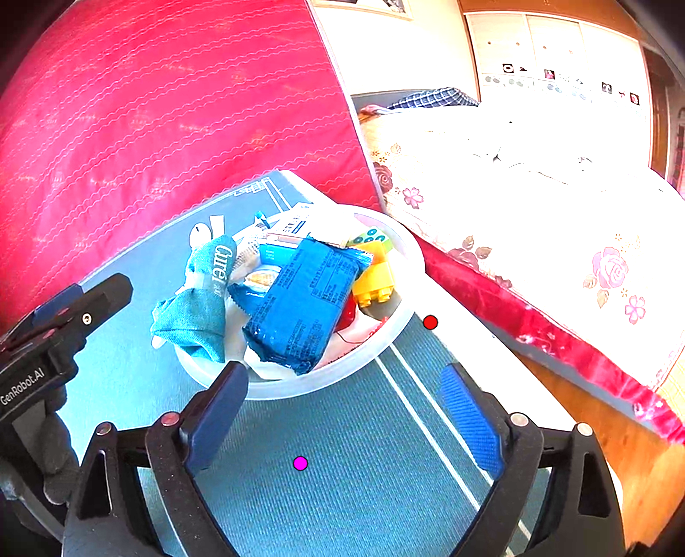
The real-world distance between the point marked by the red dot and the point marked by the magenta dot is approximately 138 mm.
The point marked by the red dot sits 196 mm from the camera.
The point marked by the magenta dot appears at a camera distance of 137 mm.
